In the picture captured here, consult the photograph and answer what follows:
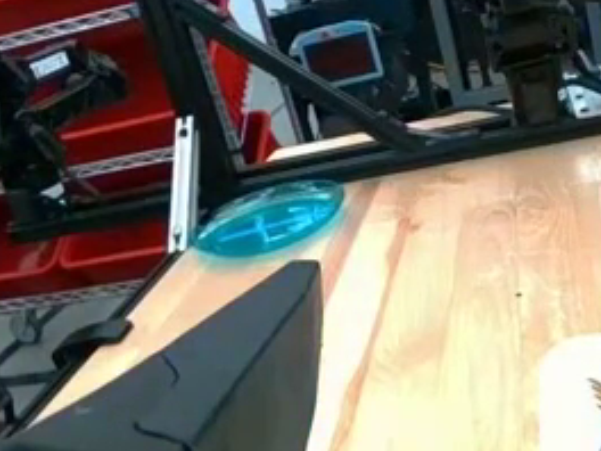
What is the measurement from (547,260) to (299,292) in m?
0.448

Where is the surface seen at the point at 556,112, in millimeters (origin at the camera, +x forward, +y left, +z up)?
(720, -262, 114)

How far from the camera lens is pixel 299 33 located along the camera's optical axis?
2.708m

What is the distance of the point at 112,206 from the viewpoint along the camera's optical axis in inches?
34.23

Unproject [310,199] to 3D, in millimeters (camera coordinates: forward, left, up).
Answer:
(729, -12, 27)

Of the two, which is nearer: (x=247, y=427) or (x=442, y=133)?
(x=247, y=427)

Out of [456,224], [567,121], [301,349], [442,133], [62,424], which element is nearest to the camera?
[62,424]

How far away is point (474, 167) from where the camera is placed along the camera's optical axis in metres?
0.720

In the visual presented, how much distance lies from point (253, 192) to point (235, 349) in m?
0.772

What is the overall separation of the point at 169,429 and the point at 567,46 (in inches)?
27.91

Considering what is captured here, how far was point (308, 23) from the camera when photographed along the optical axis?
269.2cm

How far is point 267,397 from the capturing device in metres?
0.080

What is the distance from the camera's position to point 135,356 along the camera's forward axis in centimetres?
56.4

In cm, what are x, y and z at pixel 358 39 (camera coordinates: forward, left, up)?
(260.2, -21.2, 66.7)

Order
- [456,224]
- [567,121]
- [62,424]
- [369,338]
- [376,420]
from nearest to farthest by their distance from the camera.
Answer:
[62,424] → [376,420] → [369,338] → [456,224] → [567,121]

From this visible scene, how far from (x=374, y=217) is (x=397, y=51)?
2091 millimetres

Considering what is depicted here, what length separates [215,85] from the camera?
82.1 centimetres

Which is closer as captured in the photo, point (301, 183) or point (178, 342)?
point (178, 342)

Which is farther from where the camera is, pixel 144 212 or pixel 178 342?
pixel 144 212

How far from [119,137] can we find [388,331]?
49.15 inches

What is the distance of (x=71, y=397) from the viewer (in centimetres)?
53.7

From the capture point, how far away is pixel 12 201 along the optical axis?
0.949 m

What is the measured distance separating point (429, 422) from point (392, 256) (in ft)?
0.695
